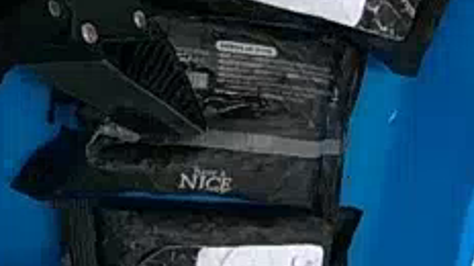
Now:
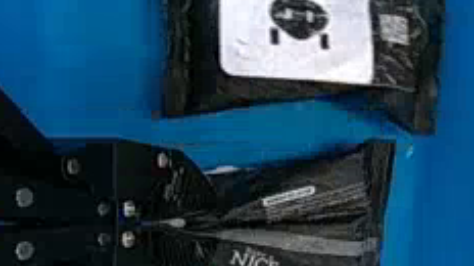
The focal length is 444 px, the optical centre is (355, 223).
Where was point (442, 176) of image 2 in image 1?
[423, 149]
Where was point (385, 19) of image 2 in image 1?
out of view
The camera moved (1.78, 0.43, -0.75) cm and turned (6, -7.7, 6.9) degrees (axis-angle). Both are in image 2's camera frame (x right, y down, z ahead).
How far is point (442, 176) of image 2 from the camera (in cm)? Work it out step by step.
In image 1: (423, 149)
Lens distortion: small
Corrected for the turn = (423, 149) rotated by (-6, 7.7, -6.9) degrees = (477, 183)
Disparity in x = 477 - 442 = 35 px
Pixels from centre = 477 - 355 = 122 px
Depth = (focal length * move right - pixels from centre * move ahead) / disparity = (444 * 1.78 - 122 * (-0.75)) / 35 = (790.32 - (-91.5)) / 35 = 881.82 / 35 = 25.2 cm
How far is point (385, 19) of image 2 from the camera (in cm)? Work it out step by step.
In image 1: out of view, so can't triangulate
Estimated depth: about 20.5 cm
